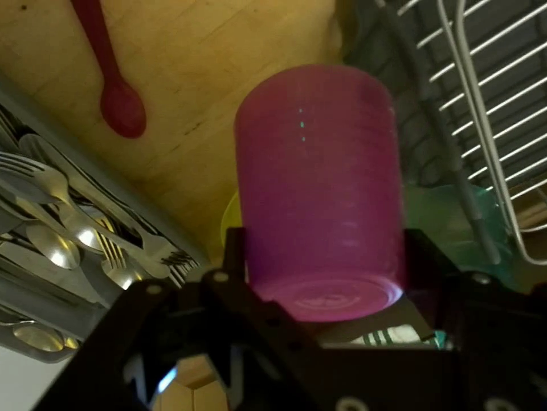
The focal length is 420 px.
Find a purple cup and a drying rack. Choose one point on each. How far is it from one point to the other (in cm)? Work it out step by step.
Purple cup: at (319, 172), depth ≈ 14.2 cm
Drying rack: at (481, 108), depth ≈ 23.4 cm
Gap in the image plane ≈ 11.6 cm
Depth gap = 23.4 - 14.2 = 9.2 cm
Straight-line distance = √(gap in the image plane² + depth gap²) = √(11.6² + 9.2²) = 14.8 cm
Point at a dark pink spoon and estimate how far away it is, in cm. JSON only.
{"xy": [122, 108], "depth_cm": 32.8}
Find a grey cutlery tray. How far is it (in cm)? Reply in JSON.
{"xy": [47, 129], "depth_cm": 29.1}
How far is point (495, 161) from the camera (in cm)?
26.4
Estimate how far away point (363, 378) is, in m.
0.08
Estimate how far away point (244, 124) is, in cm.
16.5
